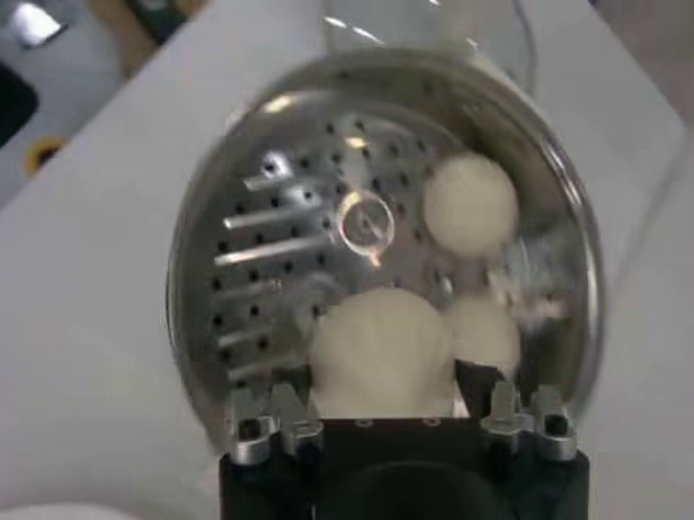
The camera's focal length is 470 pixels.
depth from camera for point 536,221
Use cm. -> roughly 37.1 cm
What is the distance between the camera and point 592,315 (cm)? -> roughly 32.3 cm
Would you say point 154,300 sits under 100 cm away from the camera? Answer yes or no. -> yes
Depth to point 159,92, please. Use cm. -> roughly 45.1 cm
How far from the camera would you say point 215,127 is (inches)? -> roughly 18.4 in
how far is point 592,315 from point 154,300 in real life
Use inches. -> roughly 14.5 in
